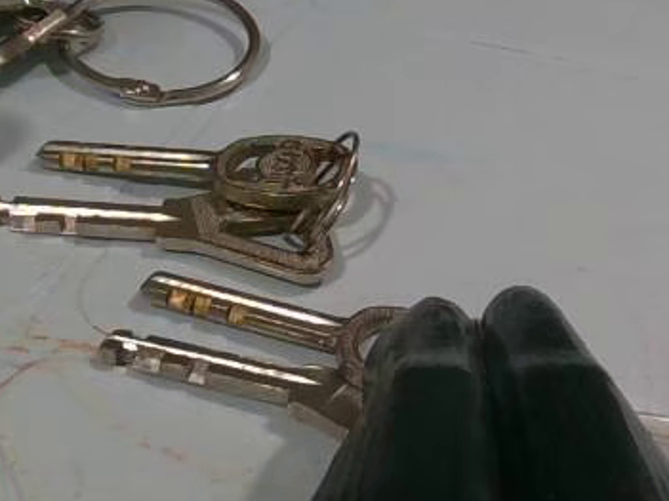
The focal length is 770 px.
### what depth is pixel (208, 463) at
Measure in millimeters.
roughly 109 millimeters

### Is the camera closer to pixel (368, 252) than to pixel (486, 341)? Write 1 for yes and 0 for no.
0

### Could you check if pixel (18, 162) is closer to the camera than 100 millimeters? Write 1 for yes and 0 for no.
0

